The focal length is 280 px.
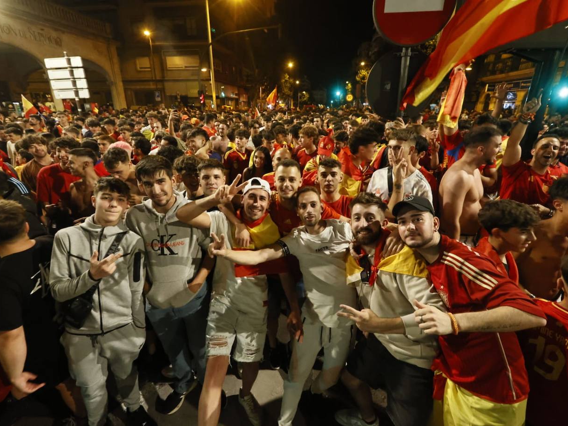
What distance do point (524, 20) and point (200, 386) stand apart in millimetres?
5839

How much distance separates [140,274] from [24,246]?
937 mm

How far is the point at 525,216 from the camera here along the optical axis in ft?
7.97

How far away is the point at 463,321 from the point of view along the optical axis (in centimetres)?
175

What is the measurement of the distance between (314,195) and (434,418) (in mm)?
2159

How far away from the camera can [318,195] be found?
9.20 feet

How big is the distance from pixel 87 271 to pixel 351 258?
2.32 metres

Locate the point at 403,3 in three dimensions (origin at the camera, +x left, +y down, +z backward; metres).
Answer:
(-1.18, -2.07, -2.74)

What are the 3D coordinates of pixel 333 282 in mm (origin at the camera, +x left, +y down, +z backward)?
(-483, 685, -2719)

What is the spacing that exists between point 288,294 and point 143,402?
6.83 feet

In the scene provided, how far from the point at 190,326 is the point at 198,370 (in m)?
0.59

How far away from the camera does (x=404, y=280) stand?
2.18 metres

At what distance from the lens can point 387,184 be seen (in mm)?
4064

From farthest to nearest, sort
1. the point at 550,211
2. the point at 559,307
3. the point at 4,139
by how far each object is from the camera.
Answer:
1. the point at 4,139
2. the point at 550,211
3. the point at 559,307

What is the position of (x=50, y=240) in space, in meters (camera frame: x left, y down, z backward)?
(2.22, 0.27, -2.63)

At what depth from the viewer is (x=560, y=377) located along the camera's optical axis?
192 centimetres

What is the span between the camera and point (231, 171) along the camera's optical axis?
22.7 ft

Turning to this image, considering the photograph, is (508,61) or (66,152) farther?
(508,61)

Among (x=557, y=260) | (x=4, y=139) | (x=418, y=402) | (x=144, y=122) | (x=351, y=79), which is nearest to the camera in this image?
(x=418, y=402)

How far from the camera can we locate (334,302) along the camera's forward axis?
2735mm

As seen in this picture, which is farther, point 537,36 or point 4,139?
point 4,139

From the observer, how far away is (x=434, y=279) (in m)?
2.04

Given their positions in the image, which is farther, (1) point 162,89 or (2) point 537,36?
(1) point 162,89
